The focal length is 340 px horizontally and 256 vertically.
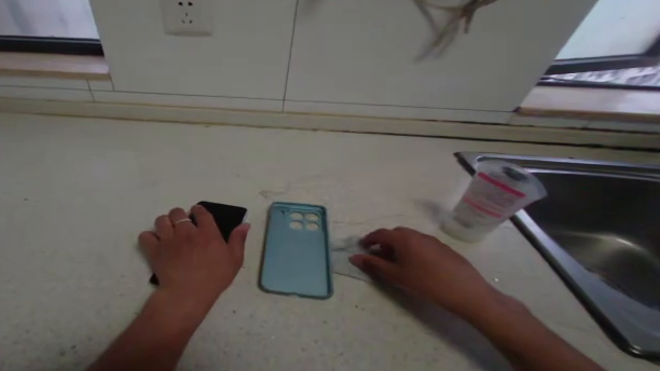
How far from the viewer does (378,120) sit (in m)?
0.733

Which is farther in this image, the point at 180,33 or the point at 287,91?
the point at 287,91

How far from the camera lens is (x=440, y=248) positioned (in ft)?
1.272

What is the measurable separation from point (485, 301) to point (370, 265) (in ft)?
0.366

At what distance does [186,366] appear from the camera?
300mm

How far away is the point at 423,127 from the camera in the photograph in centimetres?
76.1

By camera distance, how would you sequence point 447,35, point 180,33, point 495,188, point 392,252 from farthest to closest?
point 447,35 → point 180,33 → point 495,188 → point 392,252

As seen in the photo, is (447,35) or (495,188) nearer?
(495,188)

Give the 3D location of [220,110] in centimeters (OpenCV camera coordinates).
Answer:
(-23.4, -21.5, 67.1)

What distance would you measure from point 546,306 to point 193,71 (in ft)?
2.232

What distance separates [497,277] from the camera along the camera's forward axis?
47.3cm

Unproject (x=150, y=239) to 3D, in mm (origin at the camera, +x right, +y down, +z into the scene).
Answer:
(-199, 81, 348)

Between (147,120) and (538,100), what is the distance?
809mm

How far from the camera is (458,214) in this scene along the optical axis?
1.605 feet

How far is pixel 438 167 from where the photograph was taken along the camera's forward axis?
669mm

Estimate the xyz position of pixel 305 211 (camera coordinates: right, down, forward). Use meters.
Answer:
(-0.038, 0.047, 0.489)

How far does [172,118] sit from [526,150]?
2.444 feet

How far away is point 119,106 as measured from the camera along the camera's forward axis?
631mm

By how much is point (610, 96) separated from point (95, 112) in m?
1.080

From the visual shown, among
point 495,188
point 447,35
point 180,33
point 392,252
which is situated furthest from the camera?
point 447,35

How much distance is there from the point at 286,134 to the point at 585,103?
1.962ft

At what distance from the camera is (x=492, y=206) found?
0.452 metres
